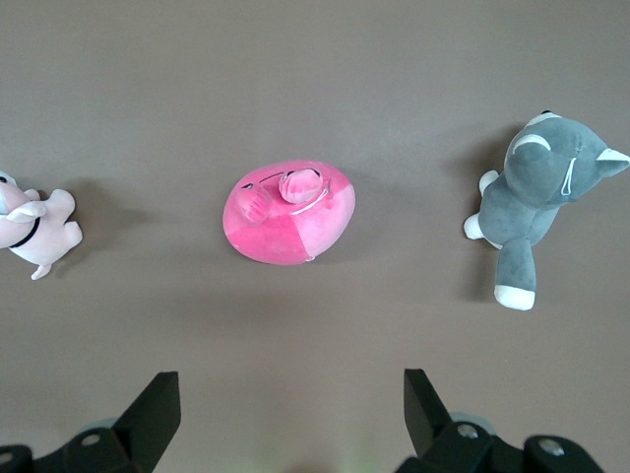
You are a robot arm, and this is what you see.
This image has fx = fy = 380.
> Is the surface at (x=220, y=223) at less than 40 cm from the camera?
No.
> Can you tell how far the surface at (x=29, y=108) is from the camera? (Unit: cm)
Maybe 61.0 cm.
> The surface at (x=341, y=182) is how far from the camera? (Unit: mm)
It's 515 mm away.
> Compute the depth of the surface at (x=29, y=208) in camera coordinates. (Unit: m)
0.486 m or so.
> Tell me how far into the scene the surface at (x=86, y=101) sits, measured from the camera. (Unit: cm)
Close to 60.6 cm.
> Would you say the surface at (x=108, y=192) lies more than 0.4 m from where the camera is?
Yes.
